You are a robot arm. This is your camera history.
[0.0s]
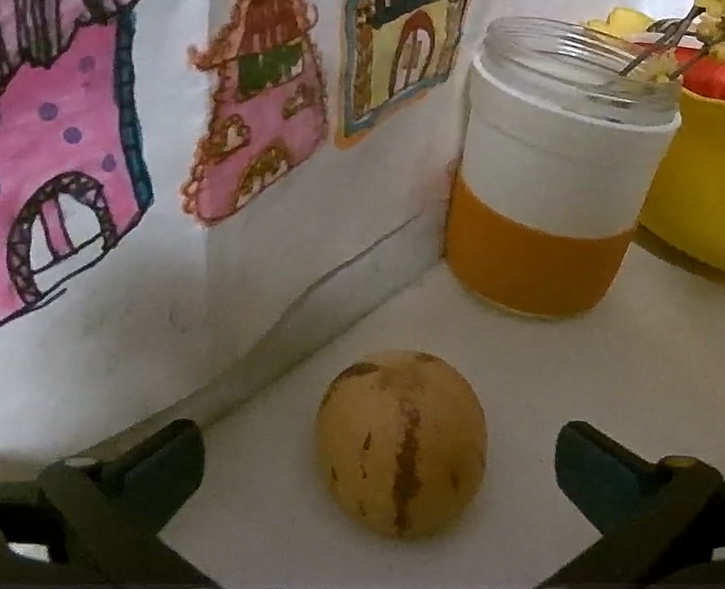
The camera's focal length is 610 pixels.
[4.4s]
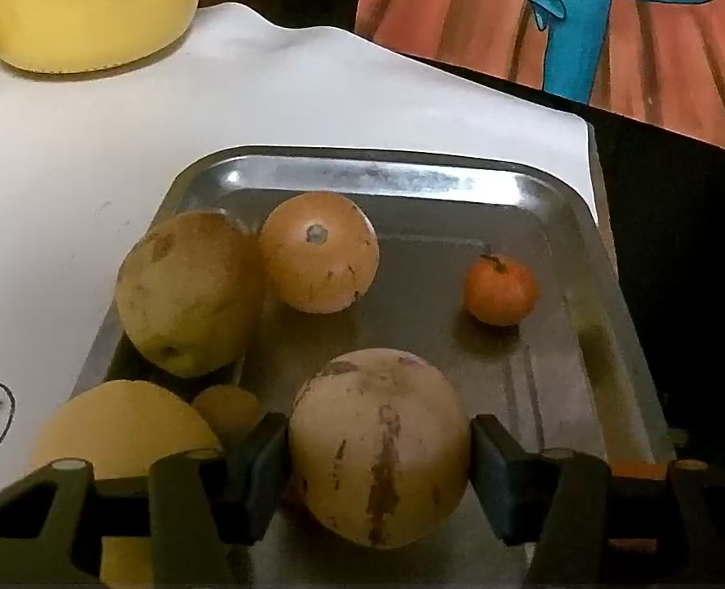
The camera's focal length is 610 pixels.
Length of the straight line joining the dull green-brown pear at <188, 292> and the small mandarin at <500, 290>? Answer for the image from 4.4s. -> Roughly 0.116 m
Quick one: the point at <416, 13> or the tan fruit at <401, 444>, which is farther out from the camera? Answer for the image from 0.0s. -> The point at <416, 13>
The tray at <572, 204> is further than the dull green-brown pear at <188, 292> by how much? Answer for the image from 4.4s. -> Roughly 0.103 m
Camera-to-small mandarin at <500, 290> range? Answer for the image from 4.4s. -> Roughly 0.230 m
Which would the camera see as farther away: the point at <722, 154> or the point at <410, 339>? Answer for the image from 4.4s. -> The point at <722, 154>
